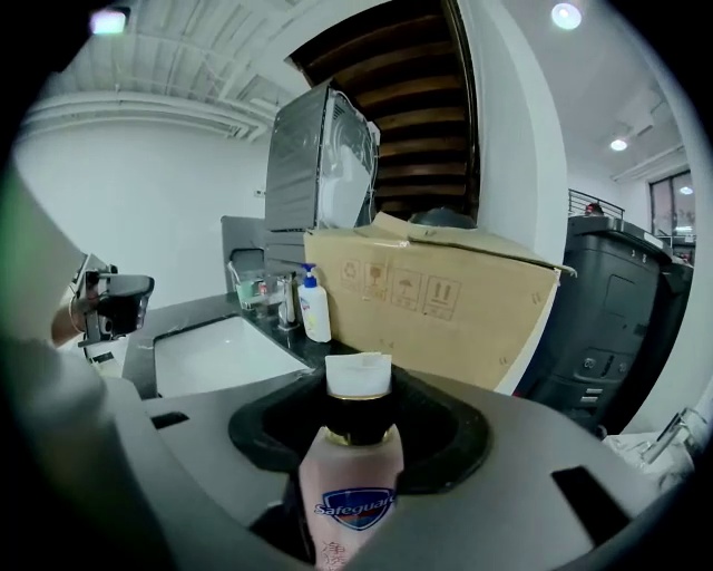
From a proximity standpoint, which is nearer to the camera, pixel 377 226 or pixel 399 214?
pixel 377 226

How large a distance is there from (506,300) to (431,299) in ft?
0.372

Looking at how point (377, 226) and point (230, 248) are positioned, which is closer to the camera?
point (377, 226)

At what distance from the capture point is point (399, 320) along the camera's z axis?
12.30 inches

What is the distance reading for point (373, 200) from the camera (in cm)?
102.6

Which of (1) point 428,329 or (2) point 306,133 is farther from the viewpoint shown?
(2) point 306,133

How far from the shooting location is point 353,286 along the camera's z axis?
13.83 inches

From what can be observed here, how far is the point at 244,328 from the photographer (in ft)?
1.744

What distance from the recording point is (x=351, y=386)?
8.4 cm

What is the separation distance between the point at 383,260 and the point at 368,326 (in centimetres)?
15.4

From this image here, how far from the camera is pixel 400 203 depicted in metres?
2.130

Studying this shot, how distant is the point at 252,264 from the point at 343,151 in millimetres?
1982

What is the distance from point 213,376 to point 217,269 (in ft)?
6.765

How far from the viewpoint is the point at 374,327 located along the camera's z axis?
0.354 meters

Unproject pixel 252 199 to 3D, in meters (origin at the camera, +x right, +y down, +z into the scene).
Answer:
(-1.533, -1.247, 2.007)

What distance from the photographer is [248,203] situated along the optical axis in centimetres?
198.7

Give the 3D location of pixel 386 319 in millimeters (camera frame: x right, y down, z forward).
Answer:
(52, 66, 330)
